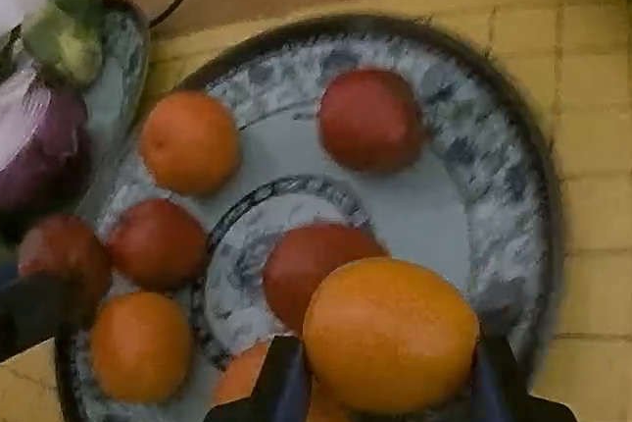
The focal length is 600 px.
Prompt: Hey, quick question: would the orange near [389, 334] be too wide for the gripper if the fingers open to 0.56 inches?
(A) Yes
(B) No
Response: (A) Yes

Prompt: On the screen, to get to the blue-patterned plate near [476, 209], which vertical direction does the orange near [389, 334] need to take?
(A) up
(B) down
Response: (A) up

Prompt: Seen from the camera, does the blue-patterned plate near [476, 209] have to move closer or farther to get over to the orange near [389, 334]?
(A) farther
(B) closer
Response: (B) closer

